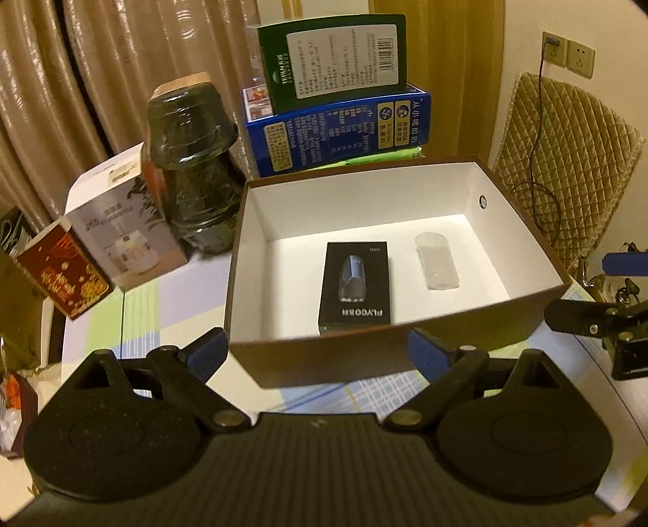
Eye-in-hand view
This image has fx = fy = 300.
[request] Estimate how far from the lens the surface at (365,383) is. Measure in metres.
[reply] 0.313 m
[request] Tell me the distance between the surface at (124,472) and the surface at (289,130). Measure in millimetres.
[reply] 407 mm
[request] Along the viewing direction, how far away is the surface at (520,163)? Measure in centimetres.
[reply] 72.8 cm
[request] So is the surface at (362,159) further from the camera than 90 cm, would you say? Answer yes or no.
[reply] no
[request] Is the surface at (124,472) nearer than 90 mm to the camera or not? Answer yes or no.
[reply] yes
